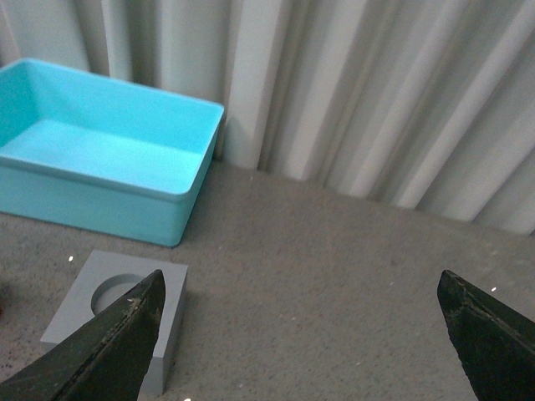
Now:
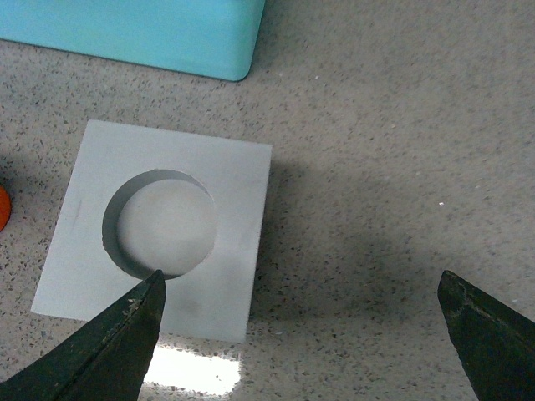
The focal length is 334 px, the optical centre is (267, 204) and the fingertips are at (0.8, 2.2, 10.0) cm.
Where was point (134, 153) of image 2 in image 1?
[113, 266]
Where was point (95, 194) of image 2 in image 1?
[89, 284]
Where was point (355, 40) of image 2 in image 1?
[243, 230]
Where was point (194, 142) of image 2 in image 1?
[146, 262]
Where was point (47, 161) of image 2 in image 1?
[35, 287]
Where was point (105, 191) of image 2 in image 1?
[95, 283]
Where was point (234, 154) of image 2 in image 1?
[167, 269]
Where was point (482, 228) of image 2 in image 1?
[319, 332]
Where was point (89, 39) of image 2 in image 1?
[83, 218]
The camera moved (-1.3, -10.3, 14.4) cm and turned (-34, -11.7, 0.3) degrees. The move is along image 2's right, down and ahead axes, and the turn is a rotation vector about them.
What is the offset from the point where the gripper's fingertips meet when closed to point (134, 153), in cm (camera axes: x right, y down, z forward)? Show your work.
In image 1: (113, 266)
Lens distortion: small
Without the rotation = (113, 266) rotated by (34, 11.7, -0.3) degrees = (183, 62)
Parallax in y = 62 - 153 = -91 px
Pixels from centre = 62 - 204 = -142 px
Depth = (focal length * move down - pixels from centre * move ahead) / parallax = (334 * (-10.3) - (-142) * 14.4) / (-91) = (-3440.2 - (-2044.8)) / (-91) = -1395.4 / (-91) = 15.3 cm
Right of the camera = (x - centre x) * depth / focal length = (134 - 267) * 15.3 / 334 = -6.1 cm
Down from the camera = (y - centre y) * depth / focal length = (153 - 204) * 15.3 / 334 = -2.3 cm
Offset = (right, down, depth) - fingertips = (-6.1, -2.3, 15.3) - (0.8, 2.2, 10.0) = (-6.9, -4.5, 5.3) cm
Between the fingers? no
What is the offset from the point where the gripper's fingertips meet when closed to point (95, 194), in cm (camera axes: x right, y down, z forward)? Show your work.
In image 1: (89, 284)
Lens distortion: small
Without the rotation = (89, 284) rotated by (34, 11.7, -0.3) degrees = (166, 81)
Parallax in y = 81 - 194 = -113 px
Pixels from centre = 81 - 204 = -123 px
Depth = (focal length * move down - pixels from centre * move ahead) / parallax = (334 * (-10.3) - (-123) * 14.4) / (-113) = (-3440.2 - (-1771.2)) / (-113) = -1669 / (-113) = 14.8 cm
Right of the camera = (x - centre x) * depth / focal length = (95 - 267) * 14.8 / 334 = -7.6 cm
Down from the camera = (y - centre y) * depth / focal length = (194 - 204) * 14.8 / 334 = -0.4 cm
Offset = (right, down, depth) - fingertips = (-7.6, -0.4, 14.8) - (0.8, 2.2, 10.0) = (-8.4, -2.6, 4.8) cm
Between the fingers? no
